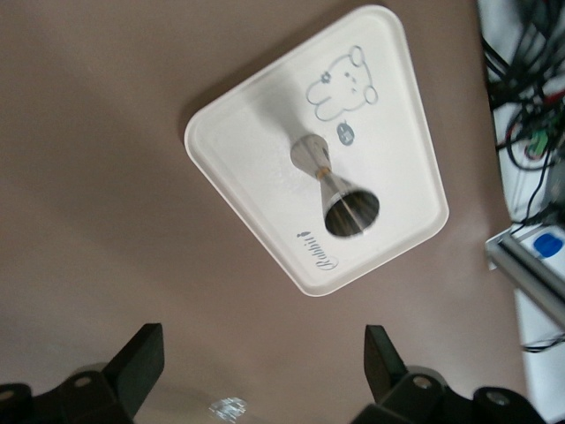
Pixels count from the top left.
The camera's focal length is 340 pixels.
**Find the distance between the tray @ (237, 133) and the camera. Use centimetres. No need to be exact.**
32 cm.

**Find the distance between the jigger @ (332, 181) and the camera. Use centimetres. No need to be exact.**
29 cm.

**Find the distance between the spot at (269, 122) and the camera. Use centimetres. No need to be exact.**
32 cm.

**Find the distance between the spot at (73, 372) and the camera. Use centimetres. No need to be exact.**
48 cm.

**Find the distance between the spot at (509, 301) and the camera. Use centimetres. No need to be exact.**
66 cm.

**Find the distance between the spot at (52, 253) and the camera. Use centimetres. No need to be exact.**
36 cm.

